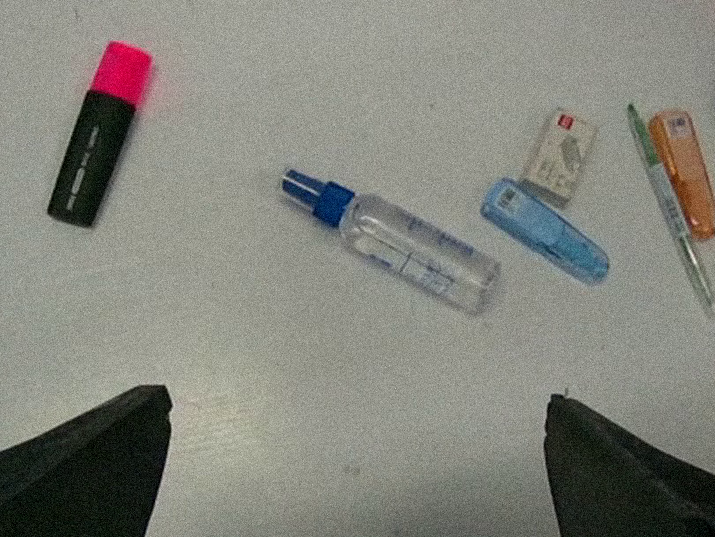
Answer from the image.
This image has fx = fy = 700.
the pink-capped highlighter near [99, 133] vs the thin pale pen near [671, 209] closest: the pink-capped highlighter
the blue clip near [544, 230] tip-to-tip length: 8.5 centimeters
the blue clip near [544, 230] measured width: 2.6 centimeters
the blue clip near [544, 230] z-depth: 40.4 centimeters
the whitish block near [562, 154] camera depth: 41.1 centimeters
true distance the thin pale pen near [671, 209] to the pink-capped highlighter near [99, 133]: 33.8 centimeters
